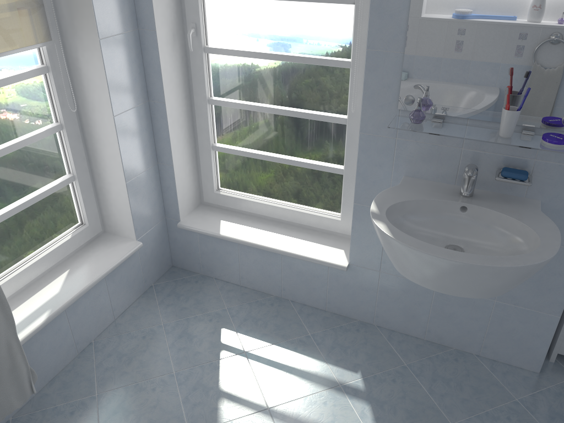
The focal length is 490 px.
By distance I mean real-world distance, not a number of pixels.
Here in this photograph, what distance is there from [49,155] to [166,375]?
43.7 inches

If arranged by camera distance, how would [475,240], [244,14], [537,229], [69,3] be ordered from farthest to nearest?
[244,14] → [69,3] → [475,240] → [537,229]

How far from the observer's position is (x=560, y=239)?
160cm

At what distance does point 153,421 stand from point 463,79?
1.78 metres

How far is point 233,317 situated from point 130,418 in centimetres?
70

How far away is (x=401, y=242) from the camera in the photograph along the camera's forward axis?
1.60 metres

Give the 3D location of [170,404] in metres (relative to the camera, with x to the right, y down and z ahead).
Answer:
(-0.47, 0.81, 2.06)

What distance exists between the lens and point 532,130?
1718 millimetres

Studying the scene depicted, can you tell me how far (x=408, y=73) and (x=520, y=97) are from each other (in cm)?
39

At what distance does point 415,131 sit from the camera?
5.69 ft

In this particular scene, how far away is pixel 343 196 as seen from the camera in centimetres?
241

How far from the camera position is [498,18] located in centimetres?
161

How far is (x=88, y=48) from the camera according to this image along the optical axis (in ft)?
6.76

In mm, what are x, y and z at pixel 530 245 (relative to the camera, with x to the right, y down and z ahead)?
(853, 116, 1675)

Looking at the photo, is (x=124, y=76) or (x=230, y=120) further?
(x=230, y=120)

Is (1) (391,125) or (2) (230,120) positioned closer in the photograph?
(1) (391,125)

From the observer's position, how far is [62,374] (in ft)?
7.21

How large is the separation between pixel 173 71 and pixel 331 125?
81 cm

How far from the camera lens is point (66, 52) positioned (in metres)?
2.12

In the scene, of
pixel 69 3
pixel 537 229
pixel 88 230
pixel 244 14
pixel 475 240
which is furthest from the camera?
pixel 88 230

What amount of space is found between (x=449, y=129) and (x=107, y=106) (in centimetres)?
145

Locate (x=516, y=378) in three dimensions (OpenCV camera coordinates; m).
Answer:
(1.04, 0.74, 2.17)
